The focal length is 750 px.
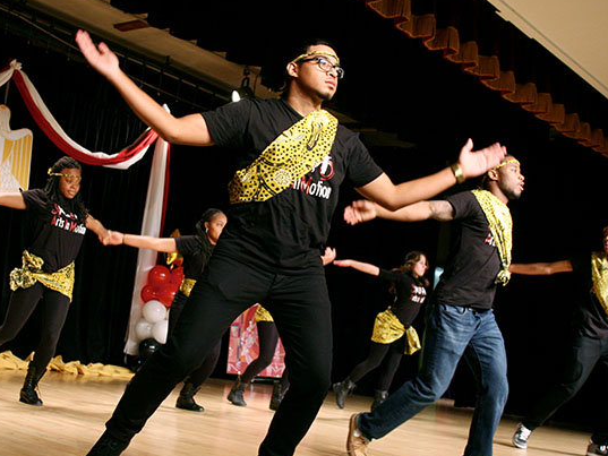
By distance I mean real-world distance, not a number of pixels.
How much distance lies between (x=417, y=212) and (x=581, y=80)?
4.26 meters

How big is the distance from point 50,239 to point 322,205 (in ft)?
9.00

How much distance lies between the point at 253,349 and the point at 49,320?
17.4ft

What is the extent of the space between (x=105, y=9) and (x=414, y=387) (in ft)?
18.9

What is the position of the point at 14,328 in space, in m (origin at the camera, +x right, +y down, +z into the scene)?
(-1.78, 0.62, 4.61)

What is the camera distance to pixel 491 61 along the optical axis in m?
5.37

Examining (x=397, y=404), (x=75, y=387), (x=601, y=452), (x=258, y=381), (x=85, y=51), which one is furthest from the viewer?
(x=258, y=381)

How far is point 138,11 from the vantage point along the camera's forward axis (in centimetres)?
546

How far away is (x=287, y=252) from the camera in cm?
243

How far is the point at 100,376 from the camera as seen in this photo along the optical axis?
8.15 m

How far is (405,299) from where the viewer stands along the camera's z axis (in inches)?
274

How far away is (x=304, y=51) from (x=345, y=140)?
1.15 ft

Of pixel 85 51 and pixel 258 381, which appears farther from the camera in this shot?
pixel 258 381

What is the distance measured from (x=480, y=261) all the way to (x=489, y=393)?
60cm

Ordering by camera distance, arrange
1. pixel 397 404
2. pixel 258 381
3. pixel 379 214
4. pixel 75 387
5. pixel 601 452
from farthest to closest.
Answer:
pixel 258 381 > pixel 75 387 > pixel 601 452 > pixel 397 404 > pixel 379 214

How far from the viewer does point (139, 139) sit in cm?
701

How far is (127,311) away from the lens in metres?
9.18

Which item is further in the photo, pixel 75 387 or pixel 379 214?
pixel 75 387

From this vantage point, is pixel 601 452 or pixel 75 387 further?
pixel 75 387

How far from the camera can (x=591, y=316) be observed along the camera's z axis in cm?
523

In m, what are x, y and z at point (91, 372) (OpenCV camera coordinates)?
(-2.33, 1.59, 8.23)

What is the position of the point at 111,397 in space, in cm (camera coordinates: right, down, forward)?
(-149, 132, 582)

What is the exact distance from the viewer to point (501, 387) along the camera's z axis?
3347 mm
